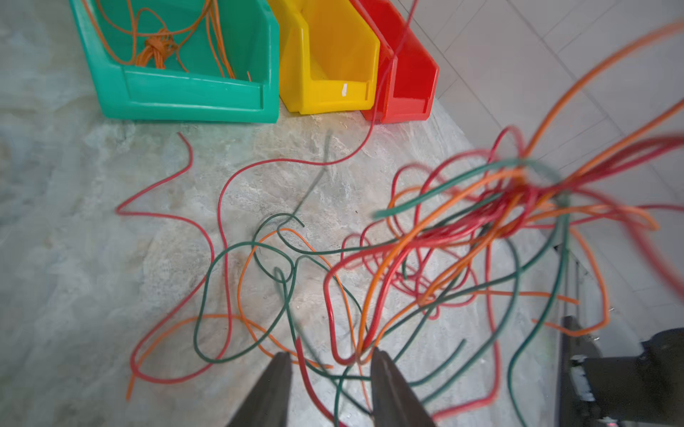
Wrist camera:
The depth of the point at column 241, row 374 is 14.6cm.
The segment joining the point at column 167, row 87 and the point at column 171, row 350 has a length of 15.5cm.
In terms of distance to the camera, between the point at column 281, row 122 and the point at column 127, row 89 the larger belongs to the point at column 281, row 122.
